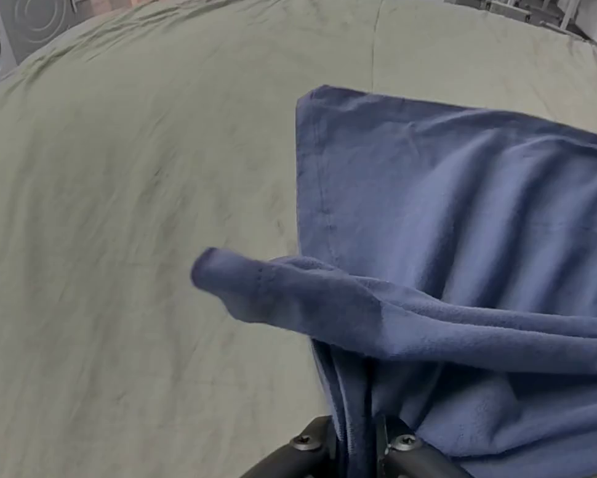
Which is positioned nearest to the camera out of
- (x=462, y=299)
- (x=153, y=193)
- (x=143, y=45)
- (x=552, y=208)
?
(x=462, y=299)

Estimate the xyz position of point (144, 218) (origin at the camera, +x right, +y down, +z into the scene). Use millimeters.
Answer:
(-111, -16, 239)

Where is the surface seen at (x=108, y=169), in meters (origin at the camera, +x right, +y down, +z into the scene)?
(-0.169, -0.062, 0.282)

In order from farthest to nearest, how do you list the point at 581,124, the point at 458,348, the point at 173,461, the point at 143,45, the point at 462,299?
the point at 143,45 → the point at 581,124 → the point at 462,299 → the point at 173,461 → the point at 458,348

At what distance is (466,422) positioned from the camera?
4.61 inches

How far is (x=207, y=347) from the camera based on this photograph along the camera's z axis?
0.579ft

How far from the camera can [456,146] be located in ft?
0.834

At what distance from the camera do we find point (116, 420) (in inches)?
6.00

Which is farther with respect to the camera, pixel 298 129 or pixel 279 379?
pixel 298 129

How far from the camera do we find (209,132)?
0.988 feet

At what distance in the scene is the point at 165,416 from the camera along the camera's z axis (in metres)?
0.154

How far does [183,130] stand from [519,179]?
285 mm

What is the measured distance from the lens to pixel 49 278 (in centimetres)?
21.2

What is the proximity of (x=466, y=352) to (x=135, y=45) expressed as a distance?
0.650 meters

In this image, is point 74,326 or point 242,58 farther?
point 242,58

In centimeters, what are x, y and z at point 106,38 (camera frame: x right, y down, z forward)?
(-40.7, -41.0, 58.7)

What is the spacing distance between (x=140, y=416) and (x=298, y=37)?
0.491m

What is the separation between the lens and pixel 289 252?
21.1 centimetres

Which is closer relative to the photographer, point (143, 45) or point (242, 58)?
point (242, 58)

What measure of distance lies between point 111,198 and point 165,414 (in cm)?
17.6

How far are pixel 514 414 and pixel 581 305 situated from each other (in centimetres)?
8.6

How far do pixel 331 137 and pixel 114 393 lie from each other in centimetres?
23.7

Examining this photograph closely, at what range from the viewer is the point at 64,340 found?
0.182 m
